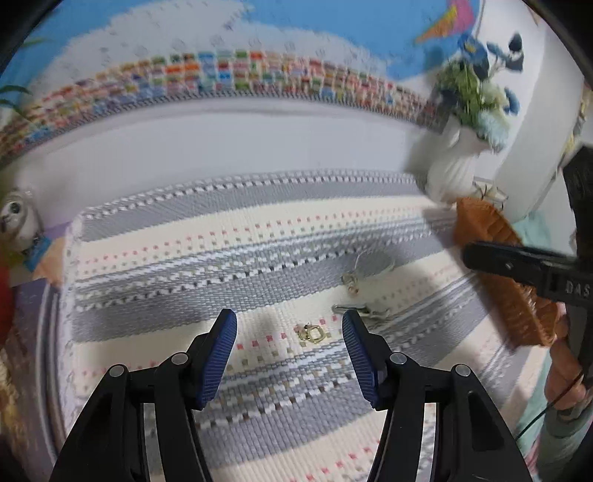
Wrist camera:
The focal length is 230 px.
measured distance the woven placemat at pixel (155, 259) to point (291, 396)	18.2 centimeters.
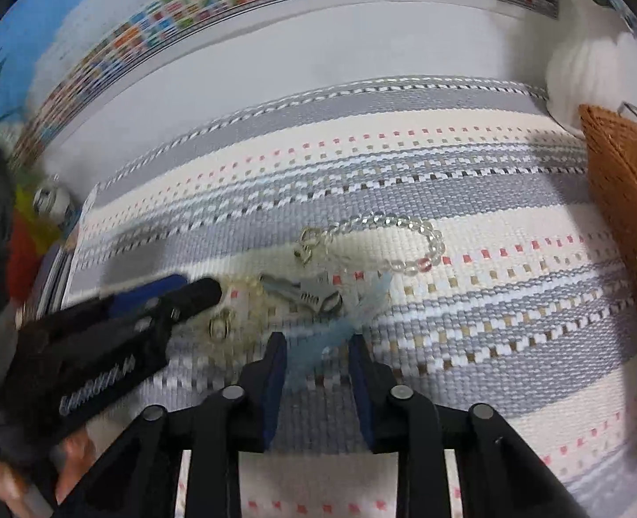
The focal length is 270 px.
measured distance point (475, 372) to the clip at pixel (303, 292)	10.0 centimeters.
